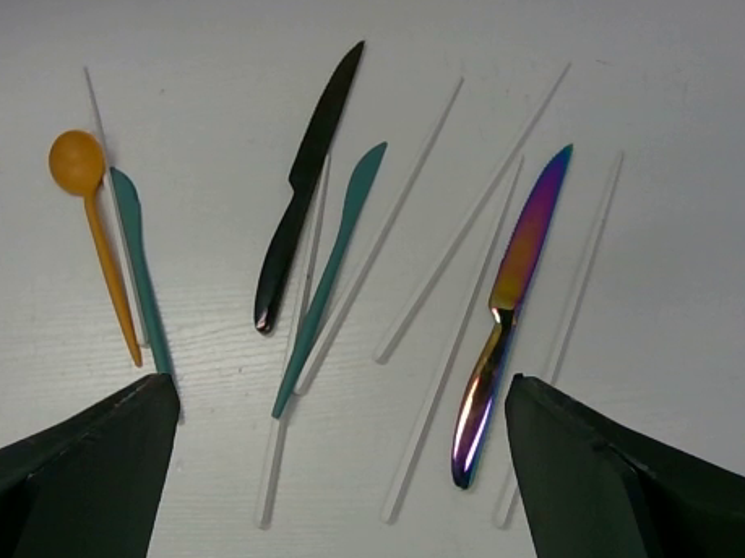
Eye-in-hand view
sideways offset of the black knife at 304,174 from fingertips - left 2.3 centimetres
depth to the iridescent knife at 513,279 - 36.3 centimetres
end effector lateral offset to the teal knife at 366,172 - right 1.7 centimetres
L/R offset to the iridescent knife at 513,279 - right 9.9 centimetres
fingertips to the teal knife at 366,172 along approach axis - 24.6 centimetres
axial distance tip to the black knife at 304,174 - 24.8 centimetres
